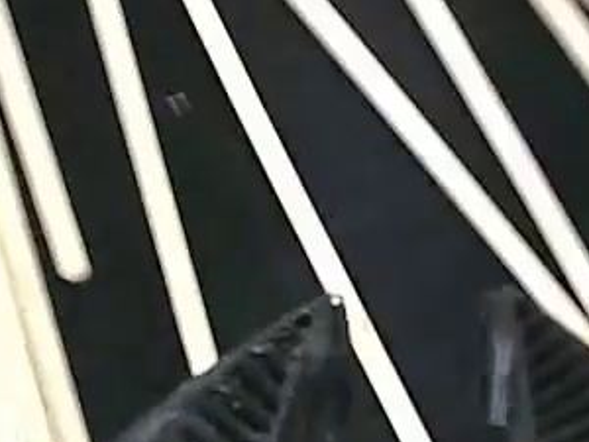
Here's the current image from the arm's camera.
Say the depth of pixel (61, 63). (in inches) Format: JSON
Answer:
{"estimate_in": 7.6}
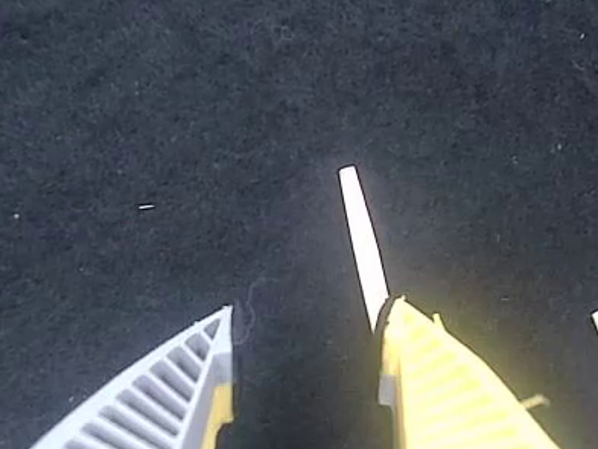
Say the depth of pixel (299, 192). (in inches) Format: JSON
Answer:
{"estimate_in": 6.2}
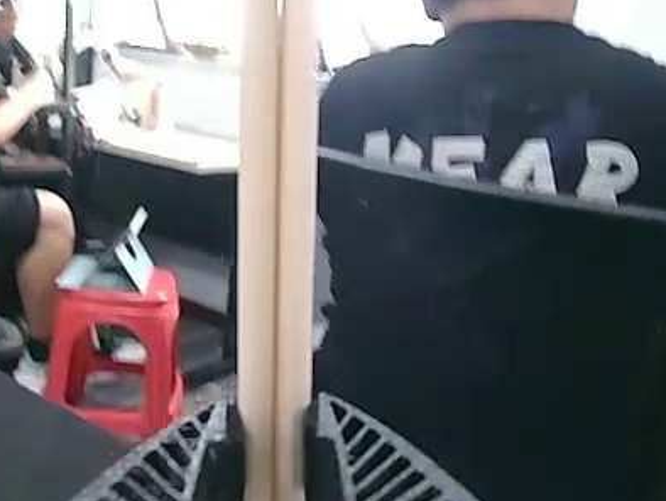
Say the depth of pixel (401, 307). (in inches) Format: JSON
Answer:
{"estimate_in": 25.9}
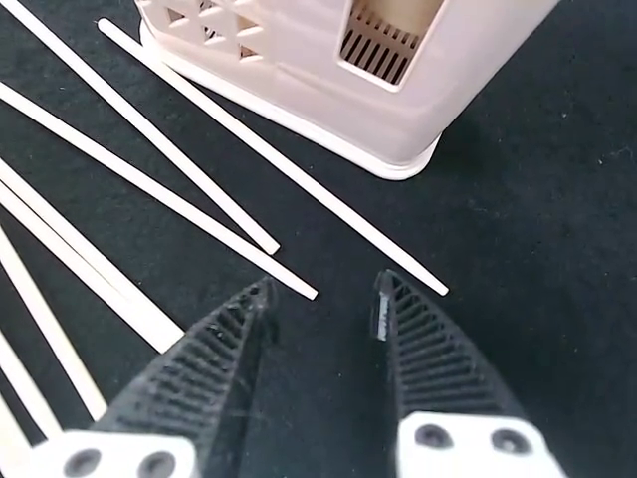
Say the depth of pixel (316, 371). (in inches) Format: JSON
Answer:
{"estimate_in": 6.8}
